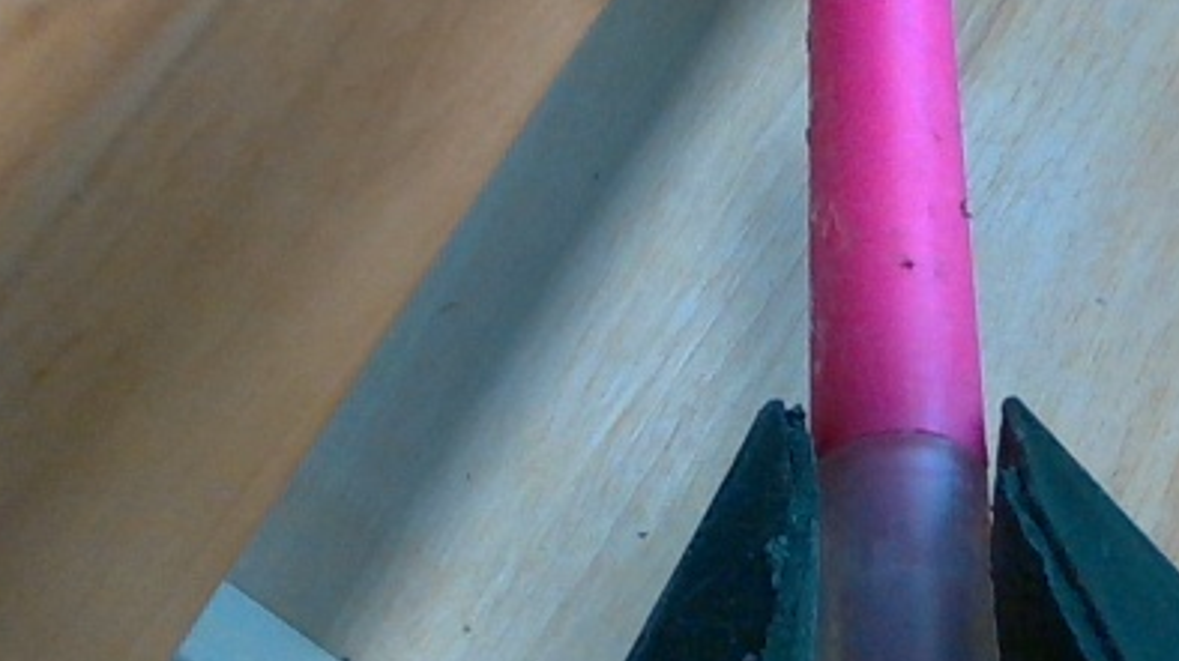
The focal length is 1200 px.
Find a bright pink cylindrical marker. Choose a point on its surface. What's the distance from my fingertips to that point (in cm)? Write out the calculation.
Where the fingertips would meet: at (887, 441), depth: about 10.2 cm
Bright pink cylindrical marker: at (896, 312), depth: about 10.7 cm
Ahead = object depth - fingertip depth = 10.7 - 10.2 = 0.5 cm
Right of the fingertips: about 0.1 cm
Down from the fingertips: about -1.1 cm
Total distance = sqrt(ahead^2 + right^2 + down^2) = sqrt(0.5^2 + 0.1^2 + (-1.1)^2) = 1.2 cm
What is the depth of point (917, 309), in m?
0.107
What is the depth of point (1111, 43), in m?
0.287
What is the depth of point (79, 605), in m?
0.133
